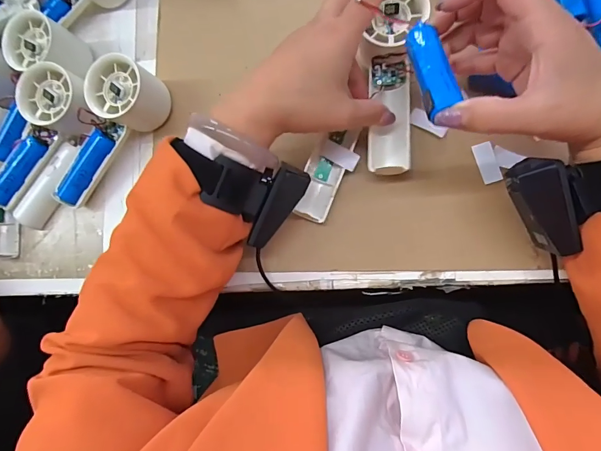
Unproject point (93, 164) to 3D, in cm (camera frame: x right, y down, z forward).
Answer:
(-19.8, -5.9, 34.7)

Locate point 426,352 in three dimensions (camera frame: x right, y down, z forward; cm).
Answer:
(9.2, 9.3, 26.5)

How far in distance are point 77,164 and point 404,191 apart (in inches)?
12.13

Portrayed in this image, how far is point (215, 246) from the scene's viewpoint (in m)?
0.263

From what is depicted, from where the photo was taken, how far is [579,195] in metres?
0.244

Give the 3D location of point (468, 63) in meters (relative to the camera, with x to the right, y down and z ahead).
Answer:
(0.127, -0.122, 0.275)

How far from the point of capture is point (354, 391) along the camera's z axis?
0.751 feet

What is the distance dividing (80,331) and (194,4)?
13.04 inches

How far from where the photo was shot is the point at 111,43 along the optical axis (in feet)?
1.276

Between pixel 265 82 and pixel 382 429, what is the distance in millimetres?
241

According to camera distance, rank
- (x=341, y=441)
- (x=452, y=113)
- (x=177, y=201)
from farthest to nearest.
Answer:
1. (x=177, y=201)
2. (x=452, y=113)
3. (x=341, y=441)

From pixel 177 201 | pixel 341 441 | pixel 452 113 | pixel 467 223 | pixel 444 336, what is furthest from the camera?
pixel 444 336

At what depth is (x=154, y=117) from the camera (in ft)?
1.149

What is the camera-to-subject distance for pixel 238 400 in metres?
0.219

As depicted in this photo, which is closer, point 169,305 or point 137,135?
point 169,305

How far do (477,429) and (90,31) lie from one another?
498 millimetres

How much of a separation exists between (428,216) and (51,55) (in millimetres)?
374

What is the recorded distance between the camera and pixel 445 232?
312 mm

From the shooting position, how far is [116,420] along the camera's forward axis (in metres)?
0.226

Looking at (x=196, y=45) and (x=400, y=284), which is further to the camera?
(x=196, y=45)

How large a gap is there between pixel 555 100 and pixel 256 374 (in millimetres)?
249

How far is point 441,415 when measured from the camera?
0.745ft

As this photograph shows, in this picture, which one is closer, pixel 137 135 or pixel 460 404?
pixel 460 404
